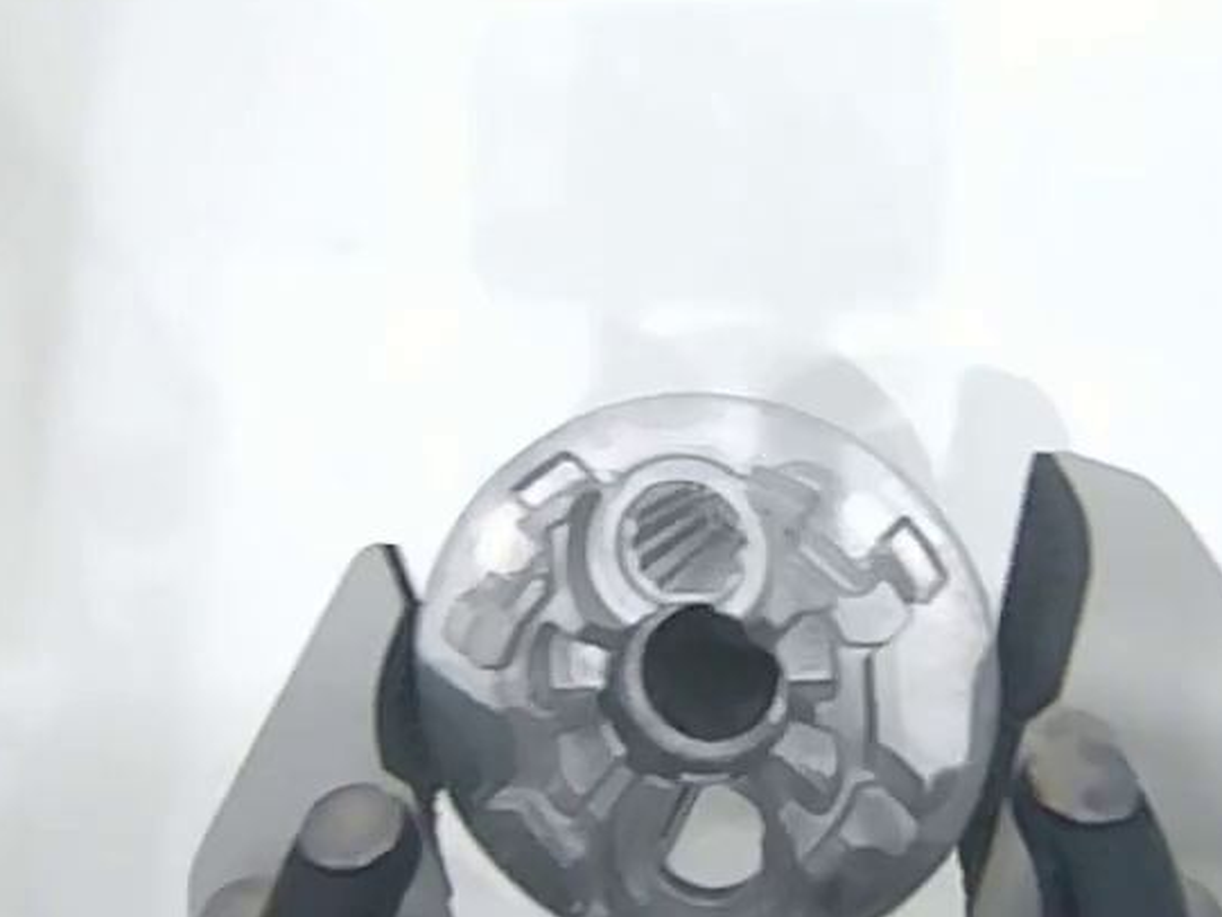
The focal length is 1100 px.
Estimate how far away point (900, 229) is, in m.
0.153
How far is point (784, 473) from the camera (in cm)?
10.1
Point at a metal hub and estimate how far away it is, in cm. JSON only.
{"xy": [705, 746], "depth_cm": 9.8}
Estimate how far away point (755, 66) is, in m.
0.152
